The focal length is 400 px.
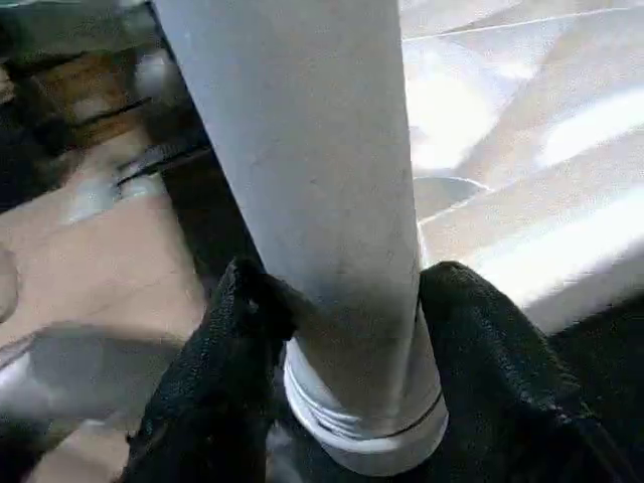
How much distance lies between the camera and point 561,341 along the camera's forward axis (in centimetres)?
17.2

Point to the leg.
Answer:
(322, 180)
